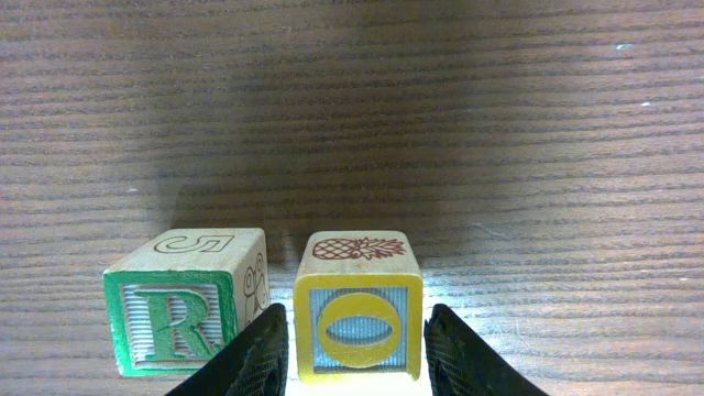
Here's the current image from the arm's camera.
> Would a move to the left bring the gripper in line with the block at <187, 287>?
Yes
